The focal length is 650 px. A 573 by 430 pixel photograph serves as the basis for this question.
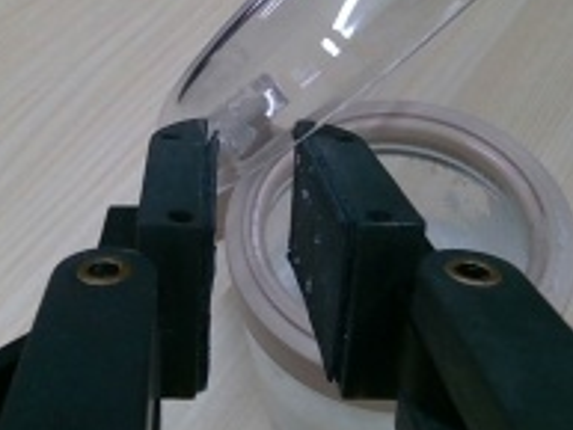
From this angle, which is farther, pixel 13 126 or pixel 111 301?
pixel 13 126

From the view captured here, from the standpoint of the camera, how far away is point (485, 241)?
16.7cm

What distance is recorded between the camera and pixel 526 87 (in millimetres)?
305

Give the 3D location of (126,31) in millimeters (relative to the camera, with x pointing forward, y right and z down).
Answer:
(351, -91, -104)

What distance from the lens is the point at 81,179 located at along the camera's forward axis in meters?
0.29

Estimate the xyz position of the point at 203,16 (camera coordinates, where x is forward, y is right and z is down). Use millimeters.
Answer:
(353, -47, -112)

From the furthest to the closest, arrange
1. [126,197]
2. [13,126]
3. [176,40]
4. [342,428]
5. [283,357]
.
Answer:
[176,40]
[13,126]
[126,197]
[342,428]
[283,357]

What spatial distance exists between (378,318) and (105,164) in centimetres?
23.4

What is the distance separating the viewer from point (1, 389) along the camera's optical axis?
0.07 meters

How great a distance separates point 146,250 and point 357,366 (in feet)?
0.10

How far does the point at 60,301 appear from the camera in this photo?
0.07 metres

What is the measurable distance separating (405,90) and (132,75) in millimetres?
138

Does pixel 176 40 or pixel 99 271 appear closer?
pixel 99 271

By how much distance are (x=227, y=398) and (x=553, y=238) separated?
4.95 inches

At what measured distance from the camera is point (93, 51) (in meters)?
0.34

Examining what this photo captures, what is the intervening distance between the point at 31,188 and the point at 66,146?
0.03m

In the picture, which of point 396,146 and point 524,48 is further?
point 524,48

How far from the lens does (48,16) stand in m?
0.36

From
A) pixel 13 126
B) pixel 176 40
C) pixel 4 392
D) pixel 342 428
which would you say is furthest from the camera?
pixel 176 40

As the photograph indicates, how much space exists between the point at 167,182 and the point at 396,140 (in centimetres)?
10.0

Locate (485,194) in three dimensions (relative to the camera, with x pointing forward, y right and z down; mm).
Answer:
(171, 50, -6)

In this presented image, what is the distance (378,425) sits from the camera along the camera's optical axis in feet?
0.54

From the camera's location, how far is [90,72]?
332 millimetres
